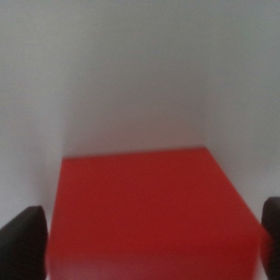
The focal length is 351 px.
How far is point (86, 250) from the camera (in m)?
0.09
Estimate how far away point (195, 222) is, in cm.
9.9
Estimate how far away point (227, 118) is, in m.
0.13
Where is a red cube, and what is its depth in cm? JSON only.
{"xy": [150, 214], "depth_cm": 10.1}
